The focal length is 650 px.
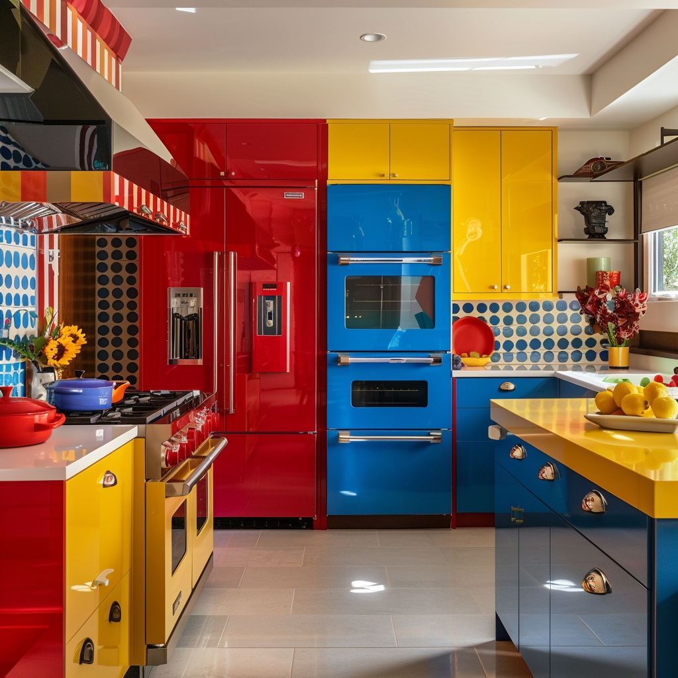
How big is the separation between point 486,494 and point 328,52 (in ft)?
8.76

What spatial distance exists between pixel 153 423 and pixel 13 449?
1.49 feet

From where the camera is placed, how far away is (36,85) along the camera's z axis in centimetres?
208

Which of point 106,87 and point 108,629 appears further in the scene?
point 106,87

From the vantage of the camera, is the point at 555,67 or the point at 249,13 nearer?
the point at 249,13

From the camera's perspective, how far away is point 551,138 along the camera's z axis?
13.3ft

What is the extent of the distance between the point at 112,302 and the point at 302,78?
177 centimetres

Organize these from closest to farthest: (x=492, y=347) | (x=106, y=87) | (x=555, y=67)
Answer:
(x=106, y=87)
(x=555, y=67)
(x=492, y=347)

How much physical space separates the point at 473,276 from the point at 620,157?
51.6 inches

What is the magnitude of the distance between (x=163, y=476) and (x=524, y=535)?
1.17 m

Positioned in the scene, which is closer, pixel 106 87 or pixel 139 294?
pixel 106 87

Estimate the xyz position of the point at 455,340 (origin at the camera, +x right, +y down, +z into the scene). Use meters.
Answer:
(0.79, 0.01, 4.38)

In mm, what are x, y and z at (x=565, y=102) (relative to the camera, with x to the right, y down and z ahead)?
(1350, -1406, 3844)

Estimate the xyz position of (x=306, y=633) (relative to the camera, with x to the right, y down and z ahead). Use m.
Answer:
(-0.13, 1.16, 2.53)

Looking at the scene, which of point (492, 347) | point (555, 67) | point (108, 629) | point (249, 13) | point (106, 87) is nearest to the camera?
point (108, 629)

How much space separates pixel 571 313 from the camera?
4402mm

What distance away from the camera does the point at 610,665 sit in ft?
4.64

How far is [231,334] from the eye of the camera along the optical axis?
3.77 m

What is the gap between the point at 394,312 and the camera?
3.85 meters

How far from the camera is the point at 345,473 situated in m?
3.82

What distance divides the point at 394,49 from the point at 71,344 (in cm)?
225

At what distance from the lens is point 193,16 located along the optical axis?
304 cm

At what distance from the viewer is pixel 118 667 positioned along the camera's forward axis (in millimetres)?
1951
